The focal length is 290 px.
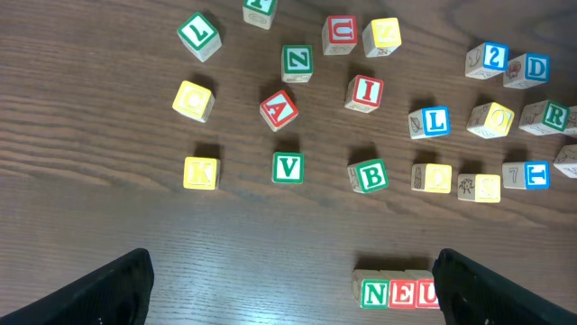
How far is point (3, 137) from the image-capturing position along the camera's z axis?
29.3 cm

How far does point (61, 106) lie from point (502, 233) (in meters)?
0.516

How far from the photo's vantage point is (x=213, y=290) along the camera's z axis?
0.311 m

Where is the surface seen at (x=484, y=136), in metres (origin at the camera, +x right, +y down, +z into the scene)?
(0.232, -0.031, 0.348)

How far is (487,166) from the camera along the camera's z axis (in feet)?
1.151

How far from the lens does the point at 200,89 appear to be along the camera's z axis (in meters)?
0.286

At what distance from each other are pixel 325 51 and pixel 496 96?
8.60 inches

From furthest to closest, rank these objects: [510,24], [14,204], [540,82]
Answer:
[510,24] → [540,82] → [14,204]

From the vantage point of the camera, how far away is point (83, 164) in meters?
0.301

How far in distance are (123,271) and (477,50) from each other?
39.8 cm

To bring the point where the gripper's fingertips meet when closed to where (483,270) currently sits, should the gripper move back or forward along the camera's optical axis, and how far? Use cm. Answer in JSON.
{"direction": "back", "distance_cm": 1.9}

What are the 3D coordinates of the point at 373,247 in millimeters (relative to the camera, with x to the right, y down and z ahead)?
(95, 97, 332)

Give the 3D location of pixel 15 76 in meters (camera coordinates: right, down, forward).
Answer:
(-0.281, -0.088, 0.296)

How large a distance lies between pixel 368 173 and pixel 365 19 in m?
0.182

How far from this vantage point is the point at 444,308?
0.090 metres

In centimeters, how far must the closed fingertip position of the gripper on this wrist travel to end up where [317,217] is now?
23.4

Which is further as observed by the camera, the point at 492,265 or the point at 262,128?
the point at 492,265

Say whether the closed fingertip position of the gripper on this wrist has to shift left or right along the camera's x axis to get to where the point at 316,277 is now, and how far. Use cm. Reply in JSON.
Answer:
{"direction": "right", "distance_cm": 3.0}

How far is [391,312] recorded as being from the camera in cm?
33.2

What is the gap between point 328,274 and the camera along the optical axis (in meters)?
0.325

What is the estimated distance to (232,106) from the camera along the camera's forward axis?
0.319 m

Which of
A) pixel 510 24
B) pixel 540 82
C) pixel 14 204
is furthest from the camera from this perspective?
pixel 510 24

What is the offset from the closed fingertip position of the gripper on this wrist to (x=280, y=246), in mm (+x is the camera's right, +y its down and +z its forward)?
(-10, 57, 225)

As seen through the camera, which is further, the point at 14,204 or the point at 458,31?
the point at 458,31

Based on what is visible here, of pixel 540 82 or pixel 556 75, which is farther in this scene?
pixel 556 75

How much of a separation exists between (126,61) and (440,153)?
1.201ft

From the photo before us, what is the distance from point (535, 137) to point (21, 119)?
58.2cm
